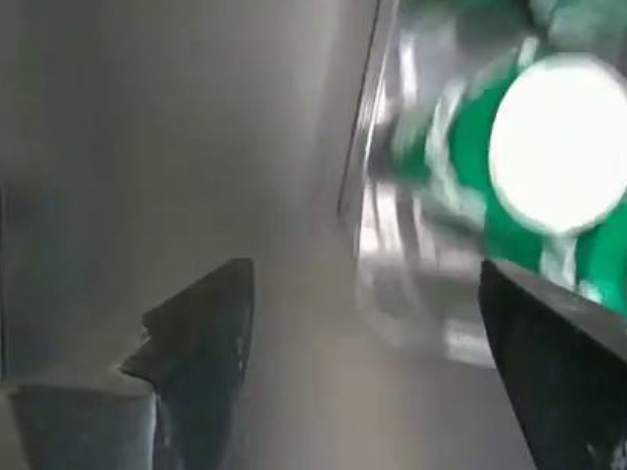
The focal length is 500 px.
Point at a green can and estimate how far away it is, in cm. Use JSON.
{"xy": [515, 155], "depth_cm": 17.1}
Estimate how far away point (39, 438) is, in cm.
4.0
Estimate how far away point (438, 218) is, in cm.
29.8
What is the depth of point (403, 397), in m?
0.31
